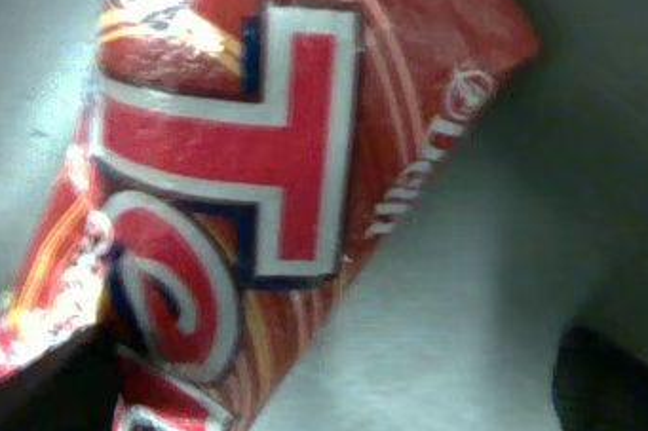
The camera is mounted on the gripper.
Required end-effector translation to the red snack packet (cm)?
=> Looks like 0.1 centimeters left, 5.3 centimeters up and 0.6 centimeters back.
